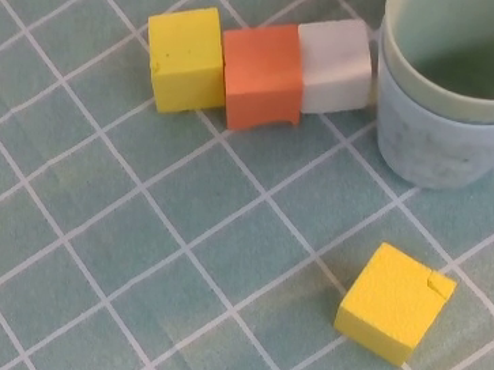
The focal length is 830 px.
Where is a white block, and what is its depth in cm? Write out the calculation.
Pixel: (336, 56)
Edges: (333, 22), (338, 110)
Span in the image = sqrt((338 - 333)^2 + (110 - 22)^2) = 88 px
True span ≈ 4.2 cm
Distance = focal length * true span / span in the image = 830 * 4.2 / 88 = 39.6 cm
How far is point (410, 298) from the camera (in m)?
0.350
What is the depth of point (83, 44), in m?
0.462
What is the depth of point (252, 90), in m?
0.389
